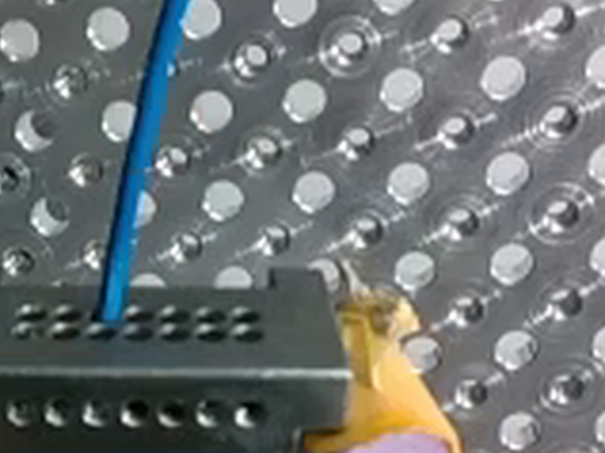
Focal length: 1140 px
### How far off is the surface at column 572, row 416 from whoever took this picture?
26.5 cm

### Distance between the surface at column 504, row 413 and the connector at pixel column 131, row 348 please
16.2 cm

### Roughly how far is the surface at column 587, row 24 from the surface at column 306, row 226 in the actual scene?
6.9 cm

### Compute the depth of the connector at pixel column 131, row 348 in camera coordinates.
11.9 cm

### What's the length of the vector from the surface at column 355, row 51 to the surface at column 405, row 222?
3.8 cm

